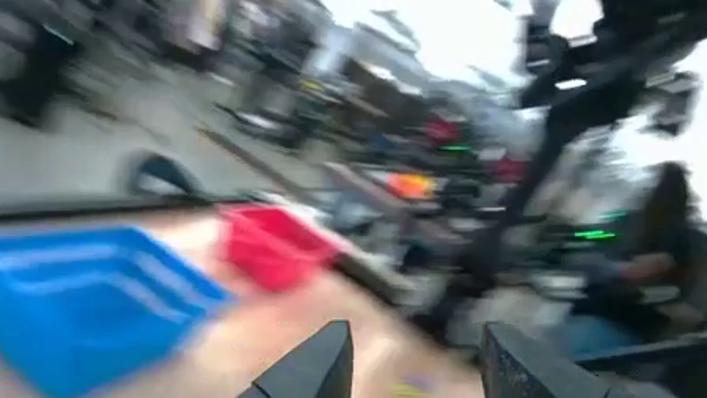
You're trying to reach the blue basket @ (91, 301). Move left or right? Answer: left
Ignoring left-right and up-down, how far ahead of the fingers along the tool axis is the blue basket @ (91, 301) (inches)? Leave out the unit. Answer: 11.0
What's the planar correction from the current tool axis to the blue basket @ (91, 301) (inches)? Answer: 9.6 to the left / 4.7 down
